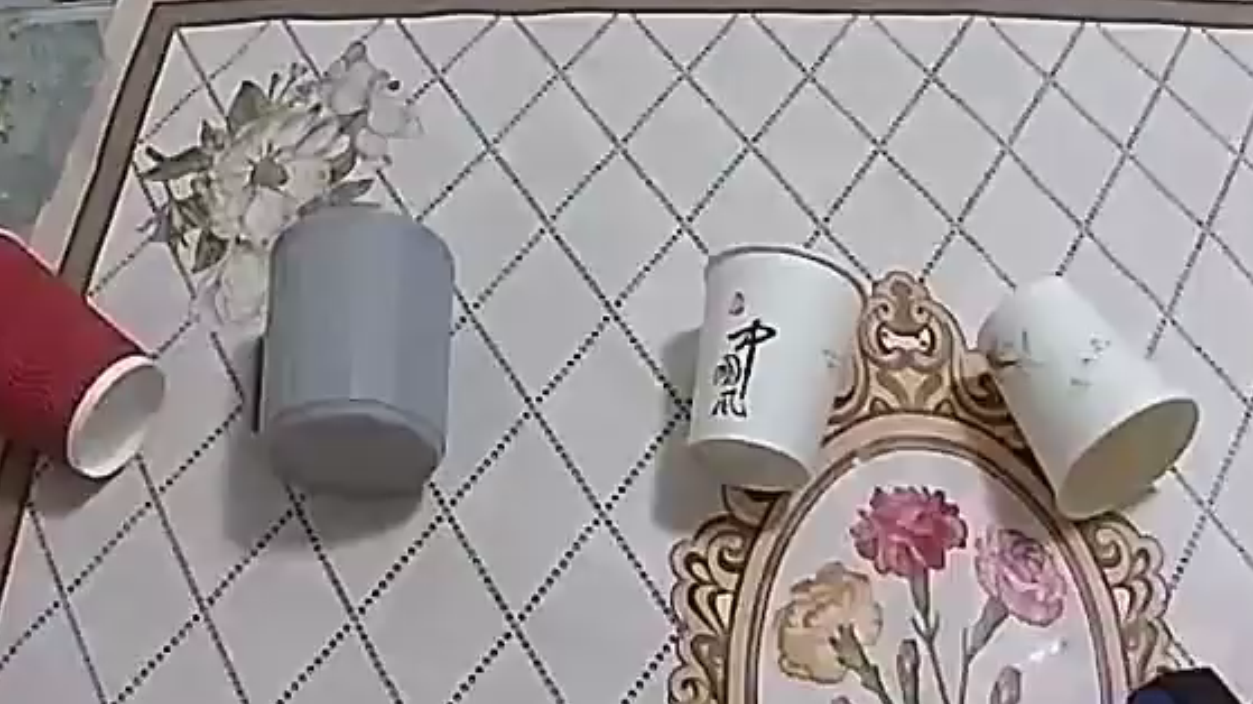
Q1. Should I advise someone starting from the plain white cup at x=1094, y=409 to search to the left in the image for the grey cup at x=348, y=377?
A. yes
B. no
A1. A

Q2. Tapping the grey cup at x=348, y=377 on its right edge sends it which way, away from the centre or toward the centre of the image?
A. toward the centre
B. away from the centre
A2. B

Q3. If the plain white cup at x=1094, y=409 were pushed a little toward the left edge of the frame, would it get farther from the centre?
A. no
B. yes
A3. A

